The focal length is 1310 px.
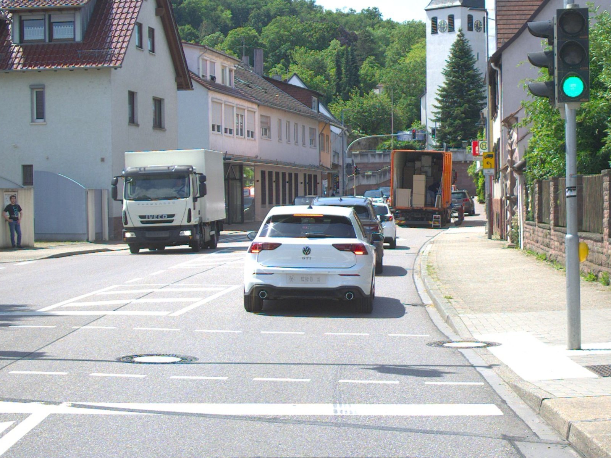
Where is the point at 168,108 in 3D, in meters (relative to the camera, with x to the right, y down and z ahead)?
(-6.07, -5.28, 57.83)

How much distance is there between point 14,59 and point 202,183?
54.6 ft

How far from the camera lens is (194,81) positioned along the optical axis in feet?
198

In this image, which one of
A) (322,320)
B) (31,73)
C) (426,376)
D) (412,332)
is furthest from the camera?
(31,73)

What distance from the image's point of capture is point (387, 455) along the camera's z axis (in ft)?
26.0

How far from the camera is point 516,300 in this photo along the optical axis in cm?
1865

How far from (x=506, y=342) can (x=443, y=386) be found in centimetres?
337

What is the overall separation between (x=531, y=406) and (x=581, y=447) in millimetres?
1746

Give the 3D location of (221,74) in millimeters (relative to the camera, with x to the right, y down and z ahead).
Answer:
(-4386, -8001, 68371)

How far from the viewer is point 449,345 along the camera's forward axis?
45.0ft

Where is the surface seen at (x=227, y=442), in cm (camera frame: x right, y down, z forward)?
(-49, 133, 820)

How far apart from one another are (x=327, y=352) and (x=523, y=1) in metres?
57.2

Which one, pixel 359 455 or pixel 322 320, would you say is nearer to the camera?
pixel 359 455

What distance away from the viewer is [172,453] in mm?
7830

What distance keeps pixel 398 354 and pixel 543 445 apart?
4.71 metres

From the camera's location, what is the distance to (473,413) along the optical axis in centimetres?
938

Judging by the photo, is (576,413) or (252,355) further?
(252,355)

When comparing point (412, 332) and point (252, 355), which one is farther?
point (412, 332)

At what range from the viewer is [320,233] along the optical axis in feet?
56.0

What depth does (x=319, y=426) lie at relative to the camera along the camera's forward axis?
28.9ft

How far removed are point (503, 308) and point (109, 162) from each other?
35.9 metres

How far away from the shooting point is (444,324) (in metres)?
16.1

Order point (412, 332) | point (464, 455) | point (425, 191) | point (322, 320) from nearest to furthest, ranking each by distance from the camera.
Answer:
point (464, 455), point (412, 332), point (322, 320), point (425, 191)
